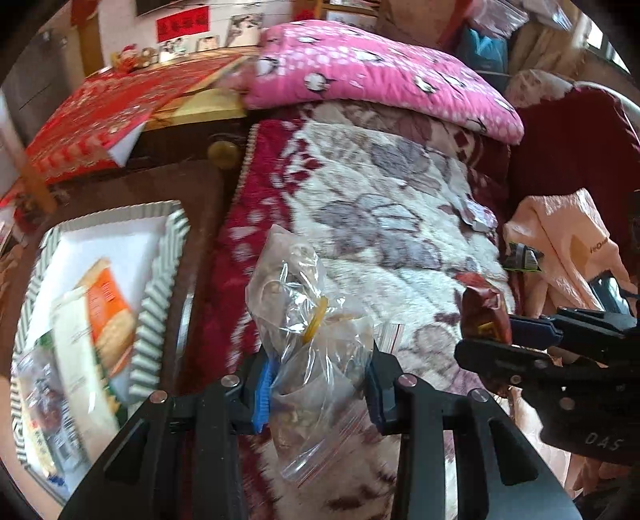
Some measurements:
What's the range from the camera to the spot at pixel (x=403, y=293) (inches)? 9.0 inches
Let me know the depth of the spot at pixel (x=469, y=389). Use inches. 7.2 inches
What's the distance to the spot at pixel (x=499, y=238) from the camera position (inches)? 13.0 inches
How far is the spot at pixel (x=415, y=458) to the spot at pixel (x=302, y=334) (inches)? 2.3 inches
